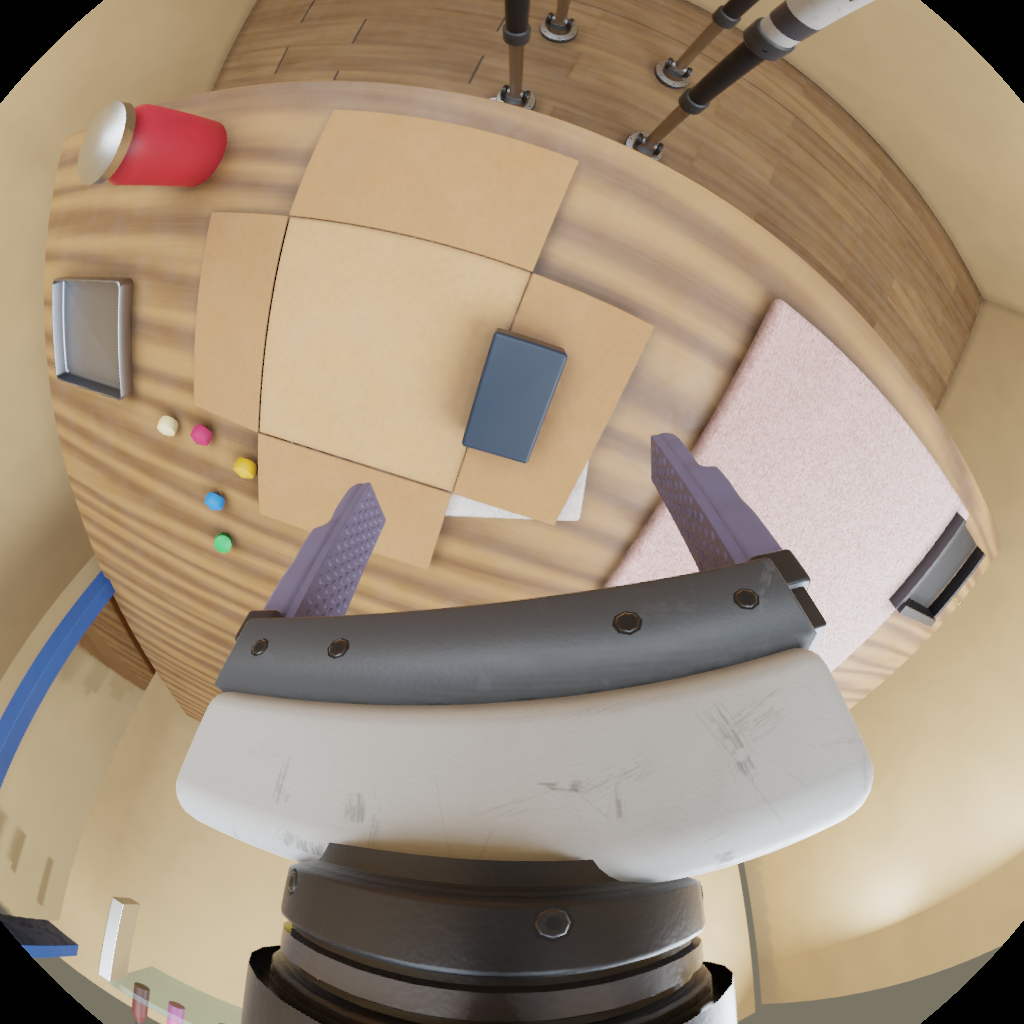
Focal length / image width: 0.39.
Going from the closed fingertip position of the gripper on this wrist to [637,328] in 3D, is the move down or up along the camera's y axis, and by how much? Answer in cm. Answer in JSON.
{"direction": "up", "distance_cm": 12.5}

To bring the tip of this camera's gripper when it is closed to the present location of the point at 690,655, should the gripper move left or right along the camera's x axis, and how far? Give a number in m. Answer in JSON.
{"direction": "right", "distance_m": 0.027}

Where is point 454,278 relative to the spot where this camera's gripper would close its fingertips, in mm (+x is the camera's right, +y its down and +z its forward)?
(-41, -157, 98)

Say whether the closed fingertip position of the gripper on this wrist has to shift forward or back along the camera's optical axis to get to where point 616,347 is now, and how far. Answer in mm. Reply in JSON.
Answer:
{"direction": "forward", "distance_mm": 122}

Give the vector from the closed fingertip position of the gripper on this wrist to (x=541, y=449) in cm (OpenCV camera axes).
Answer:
(2.6, -3.9, 17.3)

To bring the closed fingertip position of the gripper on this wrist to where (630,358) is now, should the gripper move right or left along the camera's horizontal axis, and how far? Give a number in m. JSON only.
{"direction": "right", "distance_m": 0.092}

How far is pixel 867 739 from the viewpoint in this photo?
2.986ft

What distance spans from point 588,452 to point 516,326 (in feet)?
0.40

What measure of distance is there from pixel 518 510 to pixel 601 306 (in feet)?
0.63

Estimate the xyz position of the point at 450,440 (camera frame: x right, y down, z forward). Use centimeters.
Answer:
(-5.2, -6.0, 32.5)

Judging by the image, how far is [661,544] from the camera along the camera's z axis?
1.253 feet

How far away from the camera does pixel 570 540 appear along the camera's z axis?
400 millimetres

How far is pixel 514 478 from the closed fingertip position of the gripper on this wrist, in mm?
190

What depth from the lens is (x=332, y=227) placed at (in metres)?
0.22

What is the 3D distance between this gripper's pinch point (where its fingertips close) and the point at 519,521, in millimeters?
237

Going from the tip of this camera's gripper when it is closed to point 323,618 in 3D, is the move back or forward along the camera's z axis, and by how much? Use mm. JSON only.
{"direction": "back", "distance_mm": 81}

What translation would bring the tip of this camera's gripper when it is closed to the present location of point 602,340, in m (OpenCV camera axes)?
(0.069, -0.116, 0.120)

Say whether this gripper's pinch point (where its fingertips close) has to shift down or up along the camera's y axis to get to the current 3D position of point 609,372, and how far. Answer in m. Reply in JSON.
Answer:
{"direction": "up", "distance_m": 0.095}

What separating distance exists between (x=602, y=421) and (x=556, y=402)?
0.04 m

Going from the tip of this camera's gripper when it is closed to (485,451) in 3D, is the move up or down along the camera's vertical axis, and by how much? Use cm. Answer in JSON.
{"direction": "up", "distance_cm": 3.4}
